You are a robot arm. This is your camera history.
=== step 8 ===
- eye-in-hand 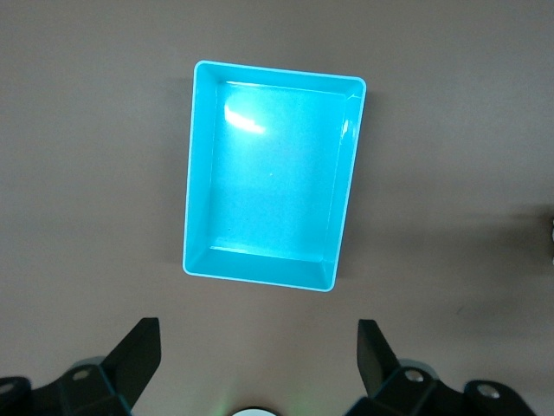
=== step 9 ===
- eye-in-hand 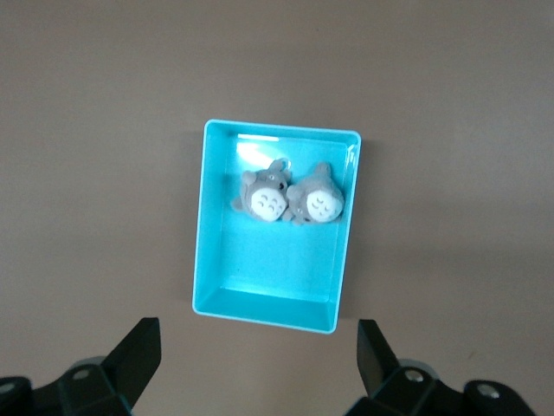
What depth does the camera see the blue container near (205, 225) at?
About 57.1 centimeters from the camera.
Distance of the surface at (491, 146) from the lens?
Looks like 57.1 centimeters.
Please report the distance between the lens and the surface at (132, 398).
I'd say 12.1 centimeters.
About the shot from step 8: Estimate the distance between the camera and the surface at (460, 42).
Approximately 53.6 centimeters.
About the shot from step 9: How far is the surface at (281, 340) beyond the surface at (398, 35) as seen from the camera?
Depth difference is 9.2 centimeters.
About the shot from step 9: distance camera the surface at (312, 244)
It's 62.8 centimeters away.
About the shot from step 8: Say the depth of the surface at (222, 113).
That's 57.3 centimeters.
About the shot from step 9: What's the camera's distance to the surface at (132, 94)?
About 63.1 centimeters.
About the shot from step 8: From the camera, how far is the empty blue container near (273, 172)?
Its depth is about 59.2 centimeters.
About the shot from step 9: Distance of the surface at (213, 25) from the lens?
About 59.9 centimeters.
